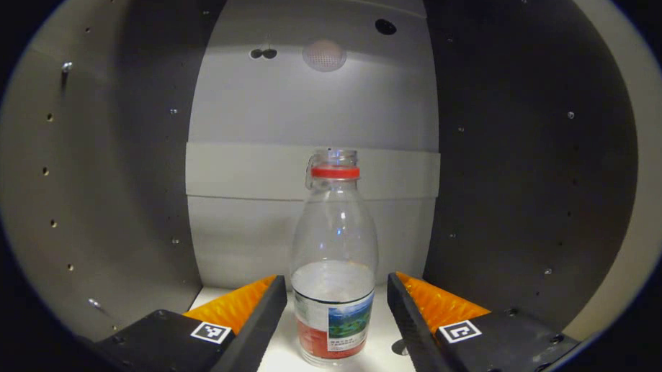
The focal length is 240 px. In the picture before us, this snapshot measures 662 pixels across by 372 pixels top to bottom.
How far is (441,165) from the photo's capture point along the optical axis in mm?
312

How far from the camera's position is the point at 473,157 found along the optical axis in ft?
0.804

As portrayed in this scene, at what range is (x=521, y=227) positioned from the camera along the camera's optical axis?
0.166 m

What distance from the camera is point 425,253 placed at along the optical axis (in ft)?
1.099

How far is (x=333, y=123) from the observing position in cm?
28.6

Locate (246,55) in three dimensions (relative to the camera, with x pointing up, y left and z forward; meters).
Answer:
(0.203, 0.120, 0.257)

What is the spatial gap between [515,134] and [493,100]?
5.7 cm

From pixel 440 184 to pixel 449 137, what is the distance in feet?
0.260

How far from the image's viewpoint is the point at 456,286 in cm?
25.6

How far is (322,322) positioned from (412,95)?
13.21 inches

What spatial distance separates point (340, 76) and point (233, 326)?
321 mm

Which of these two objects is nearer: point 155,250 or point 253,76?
point 155,250

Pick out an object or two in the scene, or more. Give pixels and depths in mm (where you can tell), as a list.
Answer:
- pale back panel (308,114): 280 mm
- clear plastic bottle (334,265)

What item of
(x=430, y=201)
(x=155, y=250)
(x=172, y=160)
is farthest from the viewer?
(x=430, y=201)

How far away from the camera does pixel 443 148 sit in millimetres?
308

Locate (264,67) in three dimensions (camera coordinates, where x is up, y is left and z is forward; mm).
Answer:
(179, 92, 263)

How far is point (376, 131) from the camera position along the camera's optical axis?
297mm

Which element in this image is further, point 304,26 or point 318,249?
point 304,26
